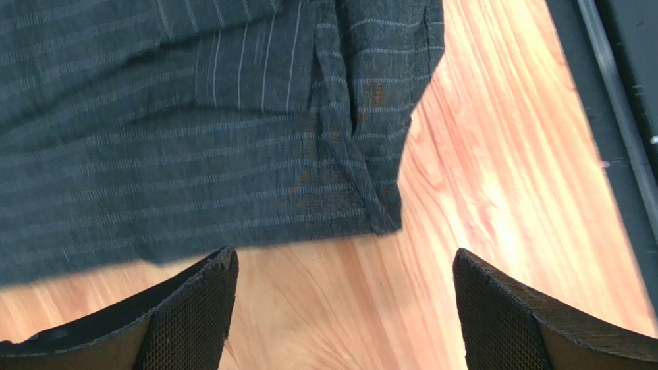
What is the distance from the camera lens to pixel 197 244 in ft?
0.661

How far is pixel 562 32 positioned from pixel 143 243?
0.709ft

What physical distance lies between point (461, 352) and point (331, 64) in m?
0.150

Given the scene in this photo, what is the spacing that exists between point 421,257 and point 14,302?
206mm

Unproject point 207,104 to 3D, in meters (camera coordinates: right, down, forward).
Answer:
(-0.054, -0.036, 0.195)

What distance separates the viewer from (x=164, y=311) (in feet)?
0.297

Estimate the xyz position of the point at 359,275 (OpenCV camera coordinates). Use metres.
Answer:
(0.015, 0.044, 0.204)

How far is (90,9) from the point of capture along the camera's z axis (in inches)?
7.72

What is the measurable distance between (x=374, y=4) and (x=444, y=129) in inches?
2.49

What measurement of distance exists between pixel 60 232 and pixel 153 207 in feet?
0.149

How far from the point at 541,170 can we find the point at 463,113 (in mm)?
46

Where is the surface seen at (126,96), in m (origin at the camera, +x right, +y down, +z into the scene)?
(-0.091, -0.040, 0.198)

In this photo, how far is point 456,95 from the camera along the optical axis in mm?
196

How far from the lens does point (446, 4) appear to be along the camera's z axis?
0.635 feet

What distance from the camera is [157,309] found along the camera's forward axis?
0.299 ft

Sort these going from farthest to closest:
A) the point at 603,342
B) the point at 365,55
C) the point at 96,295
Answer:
1. the point at 96,295
2. the point at 365,55
3. the point at 603,342

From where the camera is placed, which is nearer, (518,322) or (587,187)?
(518,322)

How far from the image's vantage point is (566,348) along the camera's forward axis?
6.9 centimetres

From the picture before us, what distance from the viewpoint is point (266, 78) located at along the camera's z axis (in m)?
0.189

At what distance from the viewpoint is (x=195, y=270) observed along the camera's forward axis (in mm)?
119

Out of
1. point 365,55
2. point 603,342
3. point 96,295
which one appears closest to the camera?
point 603,342

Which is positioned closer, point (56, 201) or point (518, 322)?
point (518, 322)
